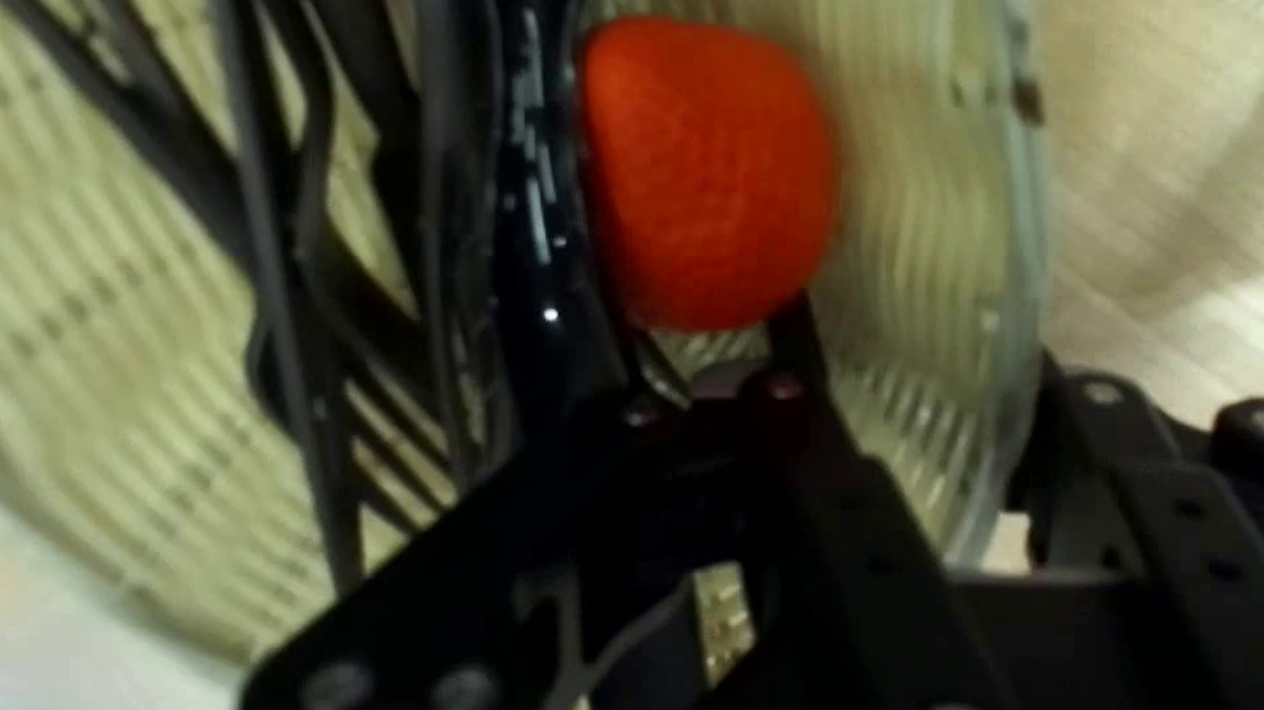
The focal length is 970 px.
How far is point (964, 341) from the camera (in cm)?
14.5
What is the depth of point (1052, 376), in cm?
13.4
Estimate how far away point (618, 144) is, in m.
0.132
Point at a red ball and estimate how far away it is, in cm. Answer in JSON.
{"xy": [711, 172], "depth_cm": 13.4}
